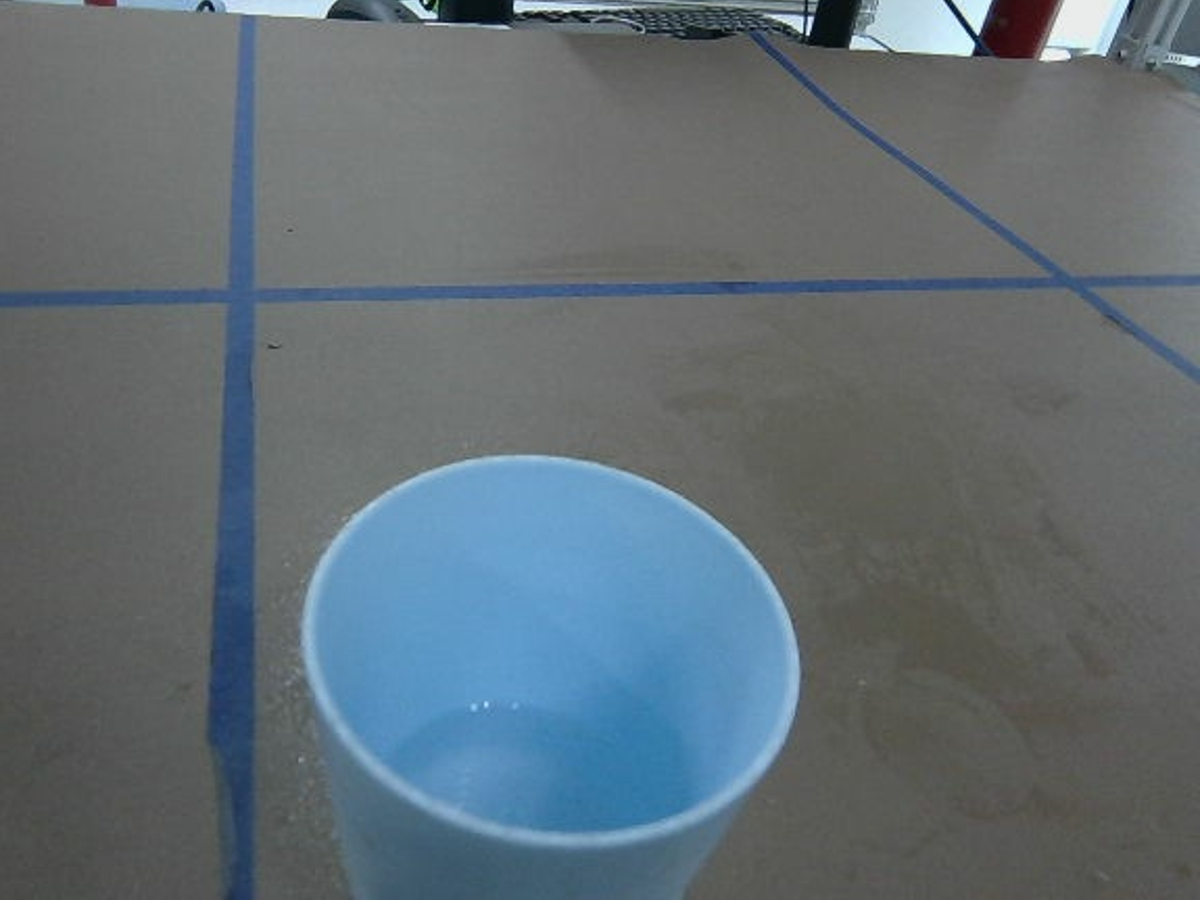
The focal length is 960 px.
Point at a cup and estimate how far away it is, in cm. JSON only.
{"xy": [554, 587], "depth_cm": 19.8}
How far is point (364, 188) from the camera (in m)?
0.476
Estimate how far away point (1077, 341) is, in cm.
43.4
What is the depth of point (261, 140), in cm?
50.9
